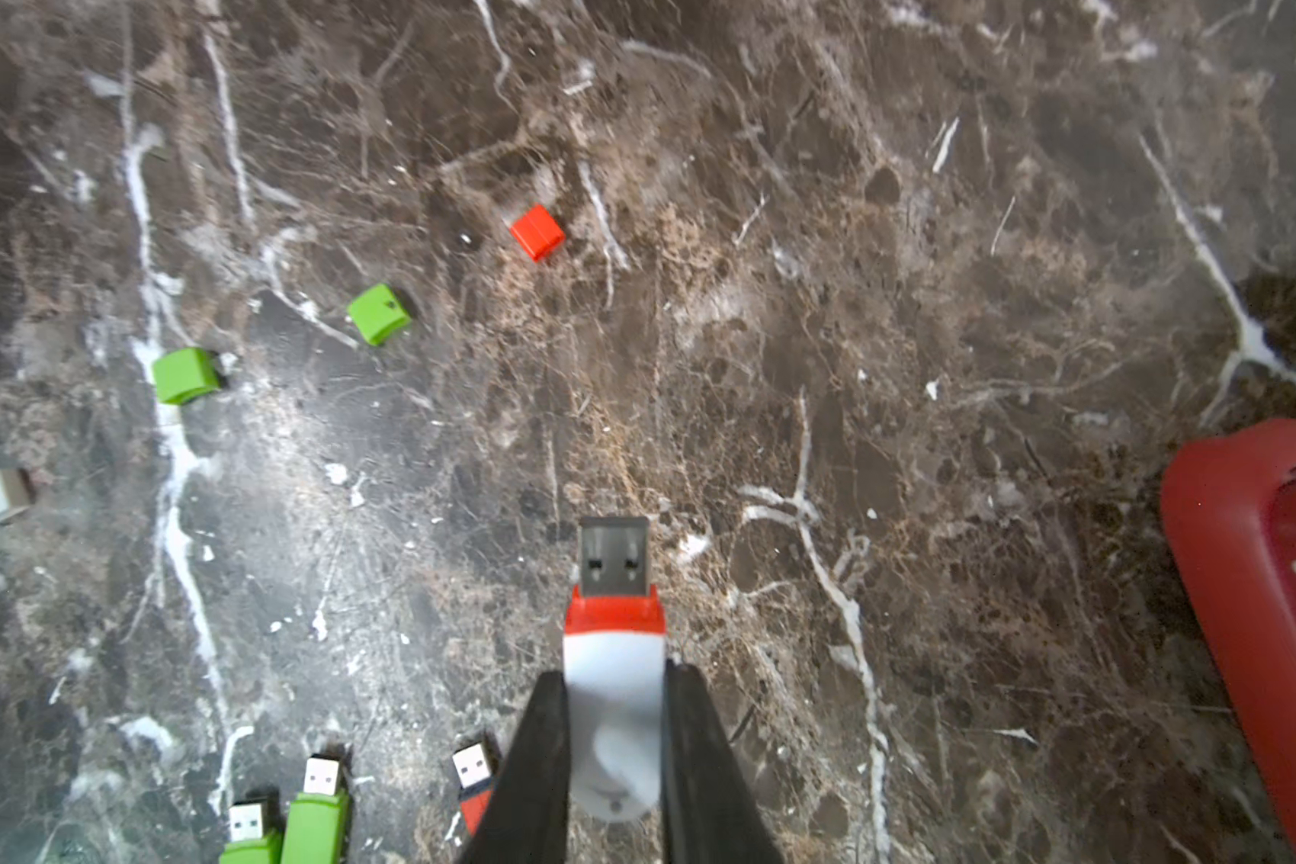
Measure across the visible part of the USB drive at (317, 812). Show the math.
Real span ≈ 2.2 cm
Opposite edges: (289, 807), (348, 818)
Span in the image = √((348 - 289)² + (818 - 807)²) = 60 px
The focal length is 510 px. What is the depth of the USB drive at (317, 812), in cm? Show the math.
Distance = focal length · real span / span in the image = 510 · 2.2 / 60 = 18.7 cm
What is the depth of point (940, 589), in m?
0.215
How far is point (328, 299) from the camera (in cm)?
21.5
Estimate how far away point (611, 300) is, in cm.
21.9
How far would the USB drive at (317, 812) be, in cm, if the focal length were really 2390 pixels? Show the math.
Distance = focal length · real span / span in the image = 2390 · 2.2 / 60 = 87.6 cm
